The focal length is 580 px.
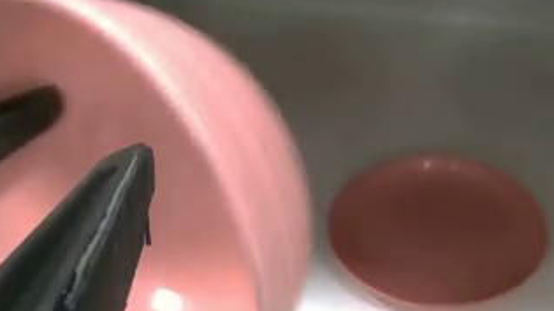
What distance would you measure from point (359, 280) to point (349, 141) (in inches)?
8.08

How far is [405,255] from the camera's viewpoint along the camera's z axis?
439mm

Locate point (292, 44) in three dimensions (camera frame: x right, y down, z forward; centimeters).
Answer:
(2.3, -14.3, 75.6)

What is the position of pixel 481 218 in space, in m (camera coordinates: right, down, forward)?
(0.164, 0.051, 0.447)

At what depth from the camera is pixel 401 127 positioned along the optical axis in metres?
0.608

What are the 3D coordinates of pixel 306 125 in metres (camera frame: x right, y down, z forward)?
(0.034, -0.032, 0.629)

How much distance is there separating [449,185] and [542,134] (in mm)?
168

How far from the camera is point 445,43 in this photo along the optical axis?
70.4cm

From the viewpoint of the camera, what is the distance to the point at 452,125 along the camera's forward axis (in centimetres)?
59.9

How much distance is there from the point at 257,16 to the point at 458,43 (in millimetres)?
281

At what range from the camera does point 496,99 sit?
24.59 inches

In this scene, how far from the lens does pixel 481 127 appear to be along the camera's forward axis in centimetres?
59.0

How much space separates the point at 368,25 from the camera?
763 mm

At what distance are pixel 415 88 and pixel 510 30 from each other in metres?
0.148

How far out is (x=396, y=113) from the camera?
62.9 cm

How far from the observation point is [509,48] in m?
0.687
